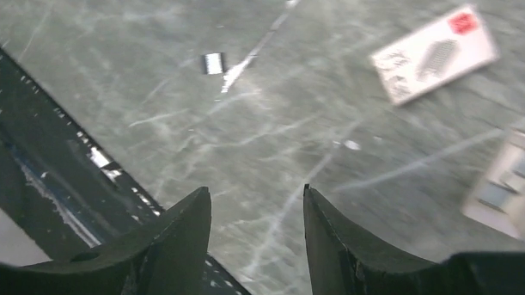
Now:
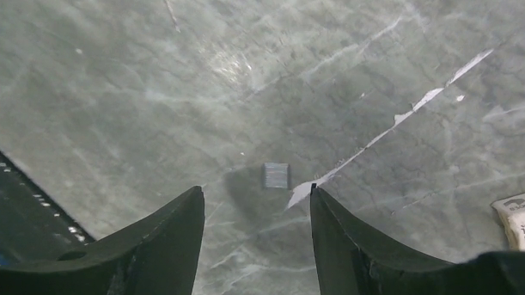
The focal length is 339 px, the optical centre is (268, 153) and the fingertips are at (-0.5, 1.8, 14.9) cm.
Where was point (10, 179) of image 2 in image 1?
[38, 98]
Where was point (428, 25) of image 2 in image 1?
out of view
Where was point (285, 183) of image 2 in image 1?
[220, 68]
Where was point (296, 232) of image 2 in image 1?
[233, 110]
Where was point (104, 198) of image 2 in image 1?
[100, 104]
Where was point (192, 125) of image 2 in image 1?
[155, 34]
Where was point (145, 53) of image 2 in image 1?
out of view
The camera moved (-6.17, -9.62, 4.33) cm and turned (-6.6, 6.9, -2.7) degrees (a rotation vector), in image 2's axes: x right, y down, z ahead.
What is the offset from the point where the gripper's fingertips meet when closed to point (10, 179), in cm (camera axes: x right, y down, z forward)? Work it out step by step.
Same point in image 1: (38, 98)
Lens distortion: small
With the camera's turn undone = (38, 98) rotated by (6.6, -6.9, 2.7) degrees = (-31, 36)
Disparity in y = 36 − 179 = -143 px
Pixels from centre = 36 − 153 = -117 px
Depth = (focal length × move down − pixels from centre × move ahead) ÷ disparity = (339 × (-9.62) − (-117) × 4.33) ÷ (-143) = (-3261.18 − (-506.61)) ÷ (-143) = -2754.57 ÷ (-143) = 19.3 cm
Right of the camera ≈ -14.9 cm
Down from the camera ≈ 1.5 cm
Offset = (right, down, depth) − fingertips = (-14.9, 1.5, 19.3) − (-0.5, 1.8, 14.9) = (-14.4, -0.3, 4.4) cm
Between the fingers? no
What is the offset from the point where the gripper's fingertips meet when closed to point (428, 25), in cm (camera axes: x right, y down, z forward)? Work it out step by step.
Same point in image 1: out of view, so can't triangulate
Depth by eye ≈ 13.2 cm
Right of the camera = (x − centre x) × depth ÷ focal length = (428 − 268) × 13.2 ÷ 339 = 6.2 cm
Down from the camera = (y − centre y) × depth ÷ focal length = (25 − 153) × 13.2 ÷ 339 = -5.0 cm
Offset = (right, down, depth) − fingertips = (6.2, -5.0, 13.2) − (-0.5, 1.8, 14.9) = (6.7, -6.8, -1.7) cm
Between the fingers? no
